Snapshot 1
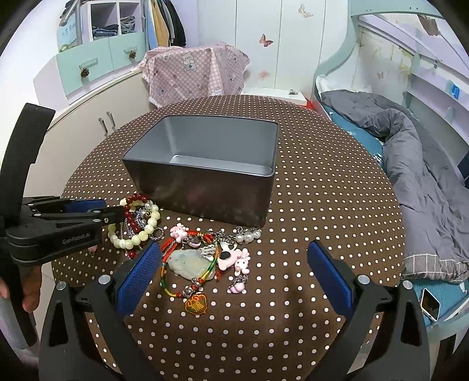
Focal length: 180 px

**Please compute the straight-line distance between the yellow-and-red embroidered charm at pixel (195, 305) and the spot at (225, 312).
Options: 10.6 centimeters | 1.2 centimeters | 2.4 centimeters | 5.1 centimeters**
2.4 centimeters

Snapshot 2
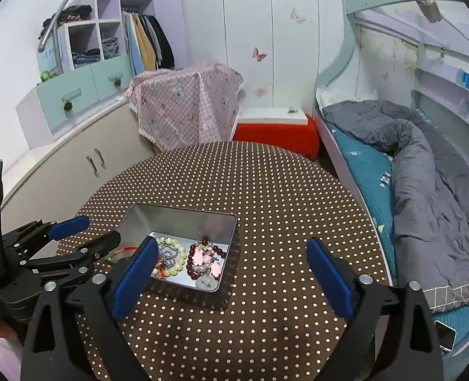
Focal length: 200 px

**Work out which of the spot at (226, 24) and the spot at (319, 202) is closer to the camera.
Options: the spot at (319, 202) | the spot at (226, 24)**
the spot at (319, 202)

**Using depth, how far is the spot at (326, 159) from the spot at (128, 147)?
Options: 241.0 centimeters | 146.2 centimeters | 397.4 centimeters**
146.2 centimeters

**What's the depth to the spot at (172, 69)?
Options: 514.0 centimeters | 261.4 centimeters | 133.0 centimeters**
133.0 centimeters

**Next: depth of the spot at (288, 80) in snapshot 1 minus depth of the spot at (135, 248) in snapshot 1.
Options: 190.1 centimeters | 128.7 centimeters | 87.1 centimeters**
128.7 centimeters

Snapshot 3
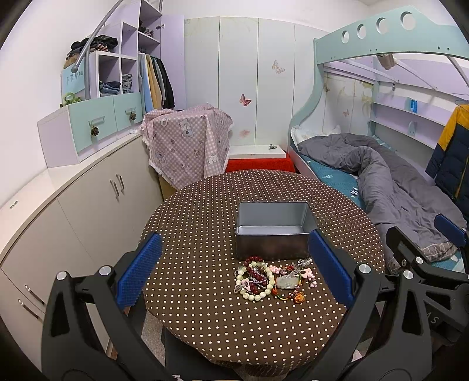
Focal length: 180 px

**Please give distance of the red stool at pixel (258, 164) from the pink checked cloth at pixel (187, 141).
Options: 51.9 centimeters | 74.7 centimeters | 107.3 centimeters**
74.7 centimeters

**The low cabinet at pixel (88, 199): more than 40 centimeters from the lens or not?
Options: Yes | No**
Yes

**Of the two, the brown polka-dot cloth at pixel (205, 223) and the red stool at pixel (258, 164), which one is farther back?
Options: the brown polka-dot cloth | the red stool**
the red stool

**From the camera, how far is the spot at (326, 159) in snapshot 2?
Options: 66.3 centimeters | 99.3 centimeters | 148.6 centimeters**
148.6 centimeters

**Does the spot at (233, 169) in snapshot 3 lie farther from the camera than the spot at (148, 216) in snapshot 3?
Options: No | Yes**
Yes

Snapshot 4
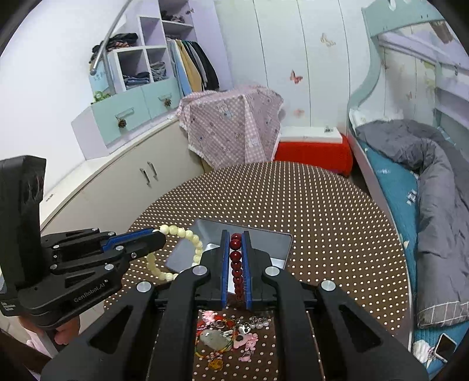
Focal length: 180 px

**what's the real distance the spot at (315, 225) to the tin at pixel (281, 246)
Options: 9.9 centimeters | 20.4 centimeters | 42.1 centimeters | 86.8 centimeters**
9.9 centimeters

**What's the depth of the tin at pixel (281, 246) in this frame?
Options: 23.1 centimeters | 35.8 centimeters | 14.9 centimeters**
23.1 centimeters

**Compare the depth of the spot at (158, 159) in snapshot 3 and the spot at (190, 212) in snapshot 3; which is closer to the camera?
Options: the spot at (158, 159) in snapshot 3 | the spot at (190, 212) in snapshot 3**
the spot at (190, 212) in snapshot 3

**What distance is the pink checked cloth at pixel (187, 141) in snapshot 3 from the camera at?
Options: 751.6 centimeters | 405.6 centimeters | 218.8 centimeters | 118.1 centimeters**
118.1 centimeters

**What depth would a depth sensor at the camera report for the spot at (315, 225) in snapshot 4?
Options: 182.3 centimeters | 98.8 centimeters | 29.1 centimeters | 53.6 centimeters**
29.1 centimeters

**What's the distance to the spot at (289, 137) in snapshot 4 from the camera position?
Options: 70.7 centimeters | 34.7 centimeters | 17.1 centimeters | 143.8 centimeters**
143.8 centimeters

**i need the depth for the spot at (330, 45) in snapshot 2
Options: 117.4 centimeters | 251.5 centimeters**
117.4 centimeters

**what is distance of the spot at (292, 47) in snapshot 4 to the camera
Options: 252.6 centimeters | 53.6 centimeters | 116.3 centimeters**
116.3 centimeters

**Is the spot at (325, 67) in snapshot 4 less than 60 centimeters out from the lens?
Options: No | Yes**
No

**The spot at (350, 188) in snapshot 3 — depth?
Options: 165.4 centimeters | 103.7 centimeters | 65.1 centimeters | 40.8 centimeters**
103.7 centimeters

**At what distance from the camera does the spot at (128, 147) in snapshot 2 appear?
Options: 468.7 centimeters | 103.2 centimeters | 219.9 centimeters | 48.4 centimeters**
103.2 centimeters

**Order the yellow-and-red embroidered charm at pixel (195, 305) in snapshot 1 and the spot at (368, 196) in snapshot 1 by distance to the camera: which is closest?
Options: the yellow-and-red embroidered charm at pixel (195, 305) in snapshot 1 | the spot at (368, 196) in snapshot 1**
the yellow-and-red embroidered charm at pixel (195, 305) in snapshot 1

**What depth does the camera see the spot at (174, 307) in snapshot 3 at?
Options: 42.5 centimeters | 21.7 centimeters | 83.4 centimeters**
21.7 centimeters

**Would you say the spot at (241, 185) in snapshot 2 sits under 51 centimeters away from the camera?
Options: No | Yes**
Yes

